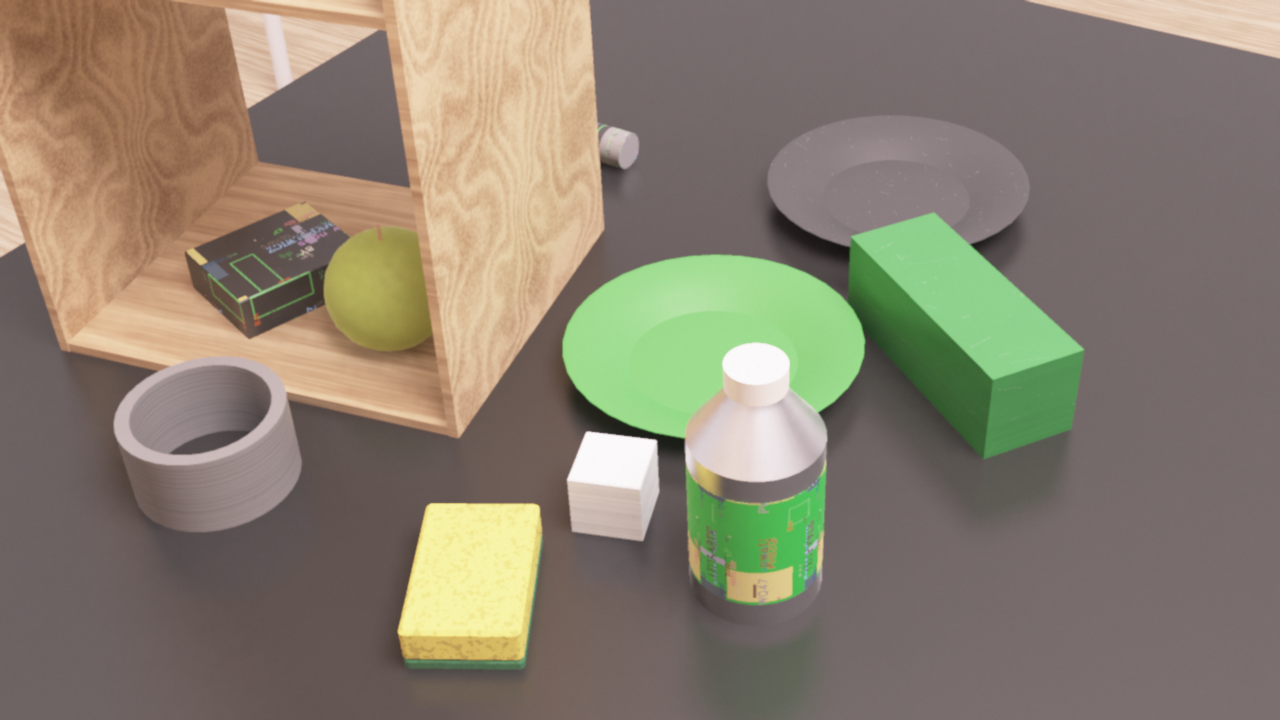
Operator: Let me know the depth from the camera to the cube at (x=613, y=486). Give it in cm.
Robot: 81.5
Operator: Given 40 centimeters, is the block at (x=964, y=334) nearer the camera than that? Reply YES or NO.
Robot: NO
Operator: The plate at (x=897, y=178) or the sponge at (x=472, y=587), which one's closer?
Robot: sponge
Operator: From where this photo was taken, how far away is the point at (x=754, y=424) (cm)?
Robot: 72.6
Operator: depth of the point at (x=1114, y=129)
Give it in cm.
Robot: 114.4
